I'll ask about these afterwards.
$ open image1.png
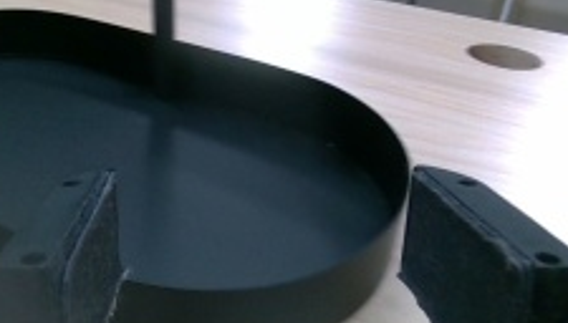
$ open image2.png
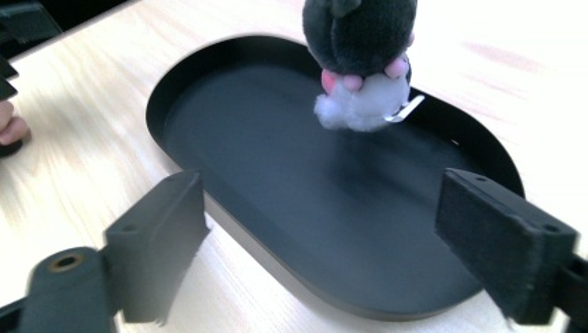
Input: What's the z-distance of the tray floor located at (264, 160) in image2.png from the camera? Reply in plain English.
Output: The tray floor located at (264, 160) in image2.png sits 24.1 centimetres from the camera.
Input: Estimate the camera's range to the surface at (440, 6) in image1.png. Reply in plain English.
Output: The range from the camera to the surface at (440, 6) in image1.png is 141.0 centimetres.
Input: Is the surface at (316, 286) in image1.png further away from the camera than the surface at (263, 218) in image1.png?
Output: No
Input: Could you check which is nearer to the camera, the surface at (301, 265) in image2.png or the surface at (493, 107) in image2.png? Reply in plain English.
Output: Comparing the surface at (301, 265) in image2.png and the surface at (493, 107) in image2.png, the smaller distance from the camera belongs to the surface at (301, 265) in image2.png.
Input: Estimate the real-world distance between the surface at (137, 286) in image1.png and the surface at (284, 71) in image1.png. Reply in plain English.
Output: From the surface at (137, 286) in image1.png to the surface at (284, 71) in image1.png it is 15.1 centimetres.
